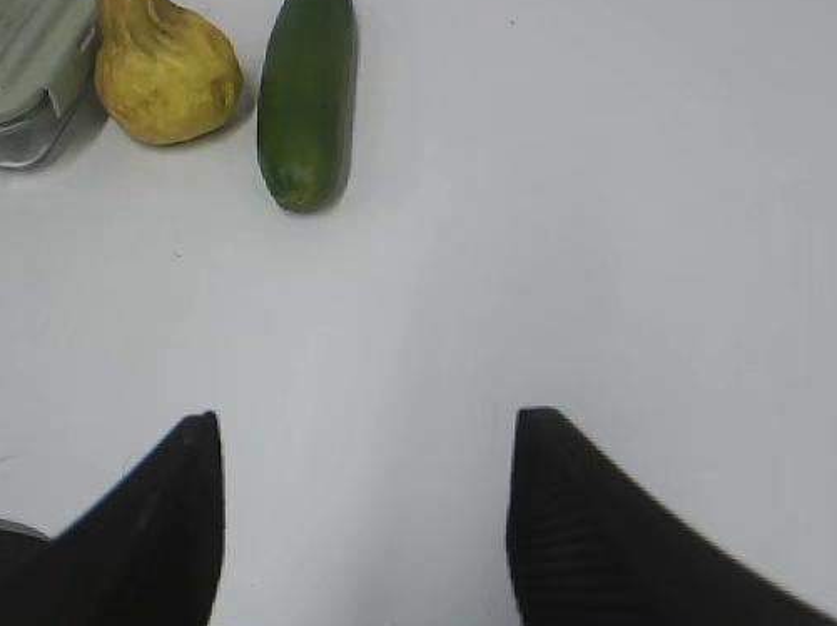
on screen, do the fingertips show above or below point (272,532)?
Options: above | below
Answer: above
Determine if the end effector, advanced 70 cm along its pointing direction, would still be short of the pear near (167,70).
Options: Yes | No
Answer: No
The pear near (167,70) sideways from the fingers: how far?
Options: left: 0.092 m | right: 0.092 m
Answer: left: 0.092 m
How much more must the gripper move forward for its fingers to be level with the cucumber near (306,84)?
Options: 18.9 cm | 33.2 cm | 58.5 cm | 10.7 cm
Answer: 33.2 cm
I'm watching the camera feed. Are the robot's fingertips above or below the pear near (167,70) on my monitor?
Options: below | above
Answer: below
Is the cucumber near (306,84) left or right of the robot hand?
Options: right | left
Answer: left
